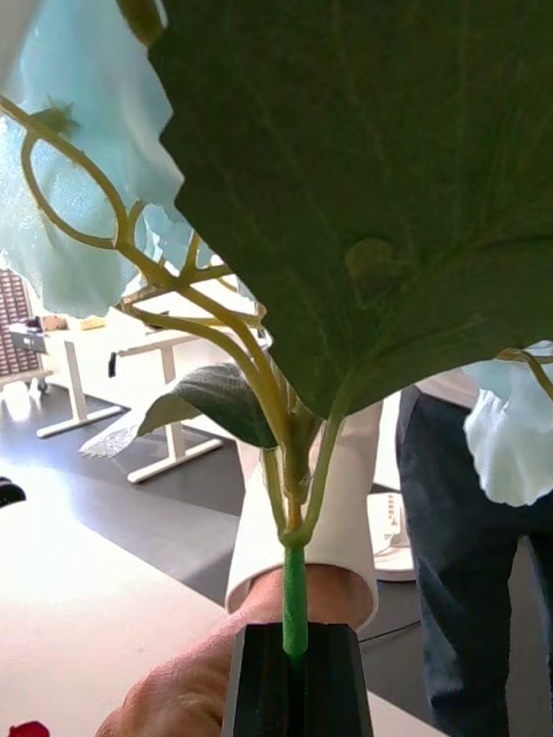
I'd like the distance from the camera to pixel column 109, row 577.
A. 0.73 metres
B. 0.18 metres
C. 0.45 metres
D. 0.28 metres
A
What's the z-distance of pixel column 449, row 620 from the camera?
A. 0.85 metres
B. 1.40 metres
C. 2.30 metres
A
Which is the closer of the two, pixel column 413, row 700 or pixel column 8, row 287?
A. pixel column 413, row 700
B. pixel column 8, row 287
A
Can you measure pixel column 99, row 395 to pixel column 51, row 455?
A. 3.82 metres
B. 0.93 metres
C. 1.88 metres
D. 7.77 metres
B
